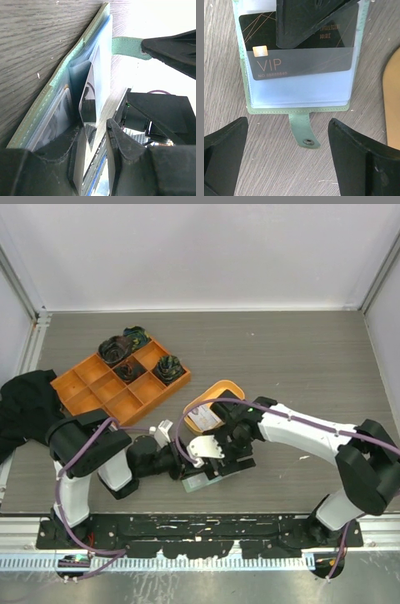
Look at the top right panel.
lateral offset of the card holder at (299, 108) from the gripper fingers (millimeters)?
right 12 mm
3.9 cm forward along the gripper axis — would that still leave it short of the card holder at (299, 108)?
nope
